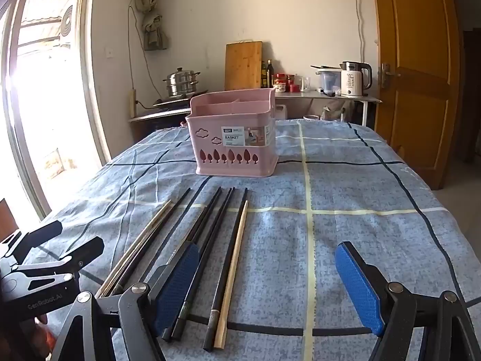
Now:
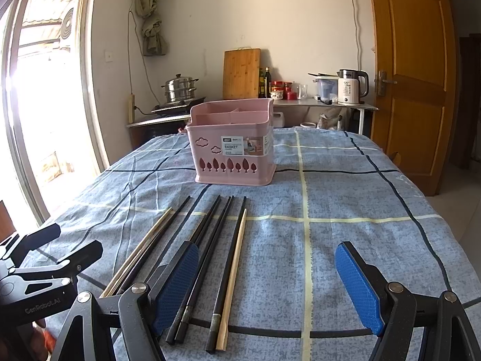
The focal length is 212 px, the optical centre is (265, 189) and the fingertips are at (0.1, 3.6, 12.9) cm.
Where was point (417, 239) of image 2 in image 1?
[423, 233]
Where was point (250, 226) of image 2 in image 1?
[251, 218]
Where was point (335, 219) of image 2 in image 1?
[339, 211]
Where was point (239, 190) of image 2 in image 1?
[241, 181]
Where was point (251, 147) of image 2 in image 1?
[252, 138]
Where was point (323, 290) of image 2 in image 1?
[326, 285]
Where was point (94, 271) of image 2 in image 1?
[92, 266]
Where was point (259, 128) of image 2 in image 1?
[260, 118]
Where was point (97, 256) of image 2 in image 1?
[98, 253]
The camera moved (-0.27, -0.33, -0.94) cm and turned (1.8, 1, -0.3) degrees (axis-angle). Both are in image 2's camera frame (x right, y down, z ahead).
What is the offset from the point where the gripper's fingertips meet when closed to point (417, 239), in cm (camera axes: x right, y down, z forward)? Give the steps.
Same point in image 1: (423, 233)
Lens distortion: too large to triangulate
Depth by eye: about 21.7 cm
Right of the camera: about 19.8 cm
Down from the camera: about 6.5 cm
From the fingertips = (right, down, depth) - fingertips = (19.8, 6.5, 21.7) - (0.1, 3.6, 12.9) = (19.7, 2.9, 8.8) cm
Between the fingers? no
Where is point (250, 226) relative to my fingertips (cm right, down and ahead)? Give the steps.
Same point in image 1: (251, 218)
Lens distortion: small
With the camera's turn undone = (251, 218) rotated by (-1.8, -1, 0.3) degrees = (247, 225)
Shift in x = 247 - 250 = -3 px, too small to triangulate
Depth by eye: about 27.4 cm
Right of the camera = (x - centre x) * depth / focal length = (250 - 265) * 27.4 / 212 = -1.9 cm
Down from the camera = (y - centre y) * depth / focal length = (226 - 189) * 27.4 / 212 = 4.8 cm
From the fingertips = (right, down, depth) - fingertips = (-1.9, 4.8, 27.4) - (0.1, 3.6, 12.9) = (-2.0, 1.2, 14.5) cm
Between the fingers? no
